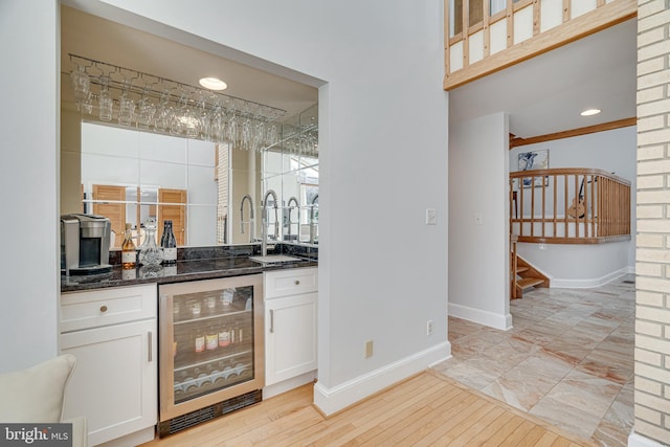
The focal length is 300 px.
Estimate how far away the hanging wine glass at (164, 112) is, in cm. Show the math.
Edges: (163, 93), (163, 132)
True size ≈ 27.6 cm
Size in the image = 132 - 93 = 39 px
Depth = focal length * true size / size in the image = 300 * 27.6 / 39 = 212.3 cm
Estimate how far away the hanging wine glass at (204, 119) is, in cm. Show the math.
Edges: (204, 99), (204, 139)
True size ≈ 30.4 cm
Size in the image = 139 - 99 = 40 px
Depth = focal length * true size / size in the image = 300 * 30.4 / 40 = 228.0 cm
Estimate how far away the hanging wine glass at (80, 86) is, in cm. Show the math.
Edges: (78, 65), (85, 113)
True size ≈ 27.9 cm
Size in the image = sqrt((85 - 78)^2 + (113 - 65)^2) = 49 px
Depth = focal length * true size / size in the image = 300 * 27.9 / 49 = 170.8 cm
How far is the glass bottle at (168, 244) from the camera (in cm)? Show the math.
Edges: (166, 220), (170, 263)
True size ≈ 32.9 cm
Size in the image = sqrt((170 - 166)^2 + (263 - 220)^2) = 43 px
Depth = focal length * true size / size in the image = 300 * 32.9 / 43 = 229.5 cm
